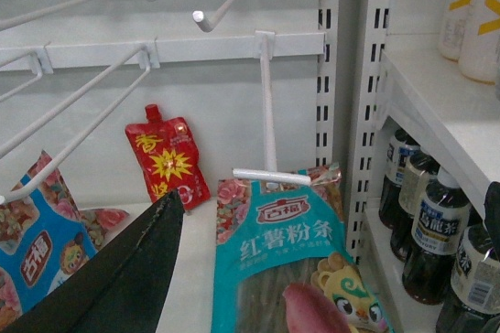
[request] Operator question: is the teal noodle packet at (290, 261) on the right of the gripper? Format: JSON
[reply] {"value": false}
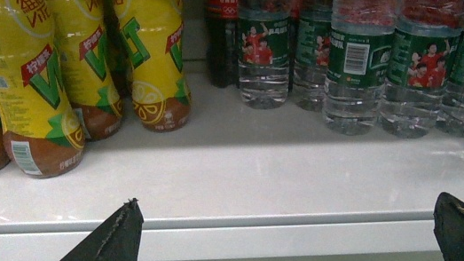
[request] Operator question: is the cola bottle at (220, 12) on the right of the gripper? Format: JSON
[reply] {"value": false}
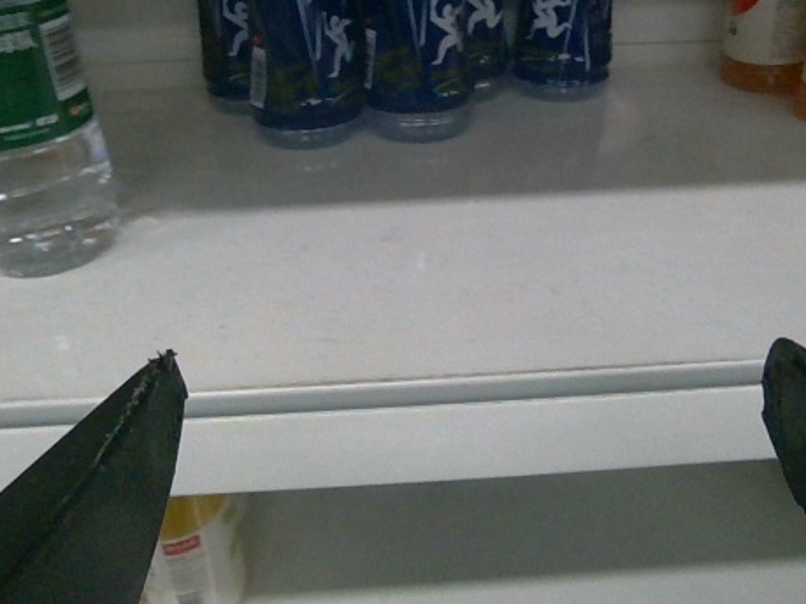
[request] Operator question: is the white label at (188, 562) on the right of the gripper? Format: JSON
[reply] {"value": false}
